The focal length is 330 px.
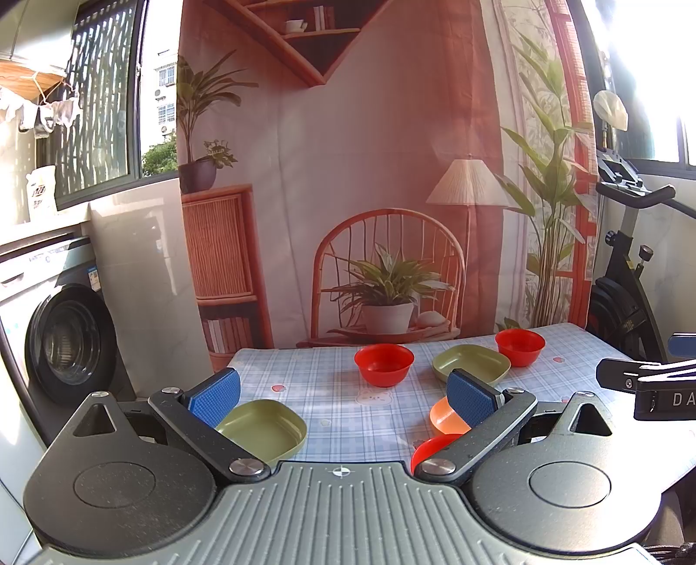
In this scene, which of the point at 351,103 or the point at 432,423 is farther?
the point at 351,103

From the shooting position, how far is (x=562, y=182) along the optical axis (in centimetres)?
76.2

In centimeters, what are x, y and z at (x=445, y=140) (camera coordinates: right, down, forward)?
(26.6, -39.0, 73.0)

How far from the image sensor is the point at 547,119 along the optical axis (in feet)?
2.30

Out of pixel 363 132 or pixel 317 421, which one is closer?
pixel 317 421

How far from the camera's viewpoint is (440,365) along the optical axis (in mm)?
638

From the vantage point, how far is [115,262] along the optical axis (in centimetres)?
118.1

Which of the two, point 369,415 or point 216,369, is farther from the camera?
point 216,369

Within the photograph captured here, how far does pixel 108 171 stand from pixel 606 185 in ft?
6.74

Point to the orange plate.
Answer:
(446, 416)

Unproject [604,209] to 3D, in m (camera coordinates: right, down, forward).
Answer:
(0.968, -0.310, 0.871)

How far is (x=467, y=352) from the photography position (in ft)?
2.19

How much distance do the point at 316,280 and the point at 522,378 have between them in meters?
0.55

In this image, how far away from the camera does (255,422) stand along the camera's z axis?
20.48 inches

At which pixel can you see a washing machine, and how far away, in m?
(65, 343), 0.977 m

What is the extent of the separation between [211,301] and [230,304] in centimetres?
5.7

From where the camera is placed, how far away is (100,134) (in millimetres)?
1212

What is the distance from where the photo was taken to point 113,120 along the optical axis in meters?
1.19

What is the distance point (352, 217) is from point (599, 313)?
966 mm
